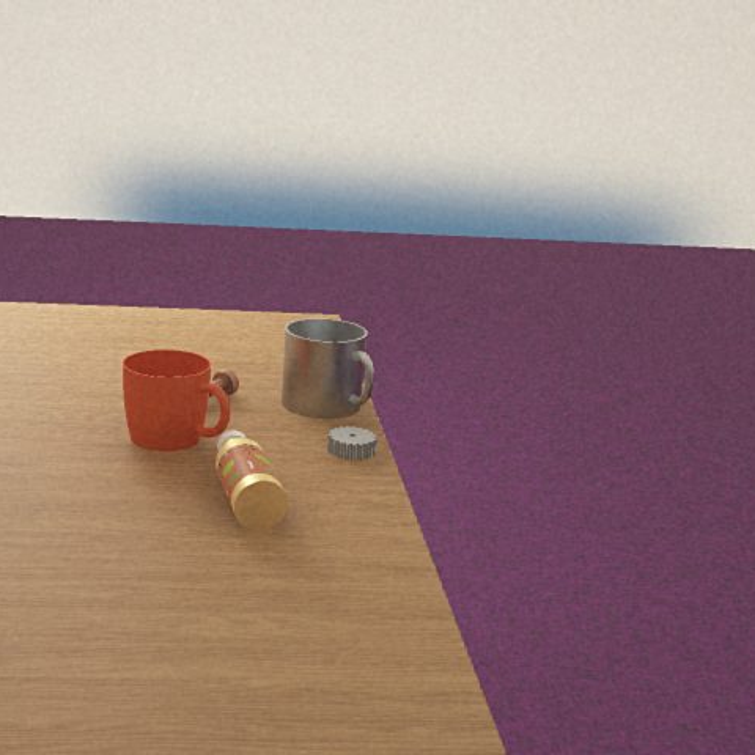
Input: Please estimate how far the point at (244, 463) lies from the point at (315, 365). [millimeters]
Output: 251 mm.
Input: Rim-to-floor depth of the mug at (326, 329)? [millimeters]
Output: 83 mm.
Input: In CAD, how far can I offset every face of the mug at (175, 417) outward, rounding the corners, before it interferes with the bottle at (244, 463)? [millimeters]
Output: 22 mm.
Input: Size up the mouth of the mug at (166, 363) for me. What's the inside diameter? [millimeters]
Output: 88 mm.
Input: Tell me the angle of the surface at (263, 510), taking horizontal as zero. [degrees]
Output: 90°.
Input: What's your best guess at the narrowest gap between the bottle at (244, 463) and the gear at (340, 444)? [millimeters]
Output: 95 mm.
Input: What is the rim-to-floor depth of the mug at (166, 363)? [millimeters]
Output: 75 mm.
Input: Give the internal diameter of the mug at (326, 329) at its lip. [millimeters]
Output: 89 mm.
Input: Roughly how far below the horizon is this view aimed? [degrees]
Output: 19°.
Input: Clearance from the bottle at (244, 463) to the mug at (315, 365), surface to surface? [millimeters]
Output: 158 mm.
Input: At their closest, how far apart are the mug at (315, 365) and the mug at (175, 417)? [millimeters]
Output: 117 mm.
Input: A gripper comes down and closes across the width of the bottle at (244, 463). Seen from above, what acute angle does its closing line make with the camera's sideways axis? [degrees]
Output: 20°.
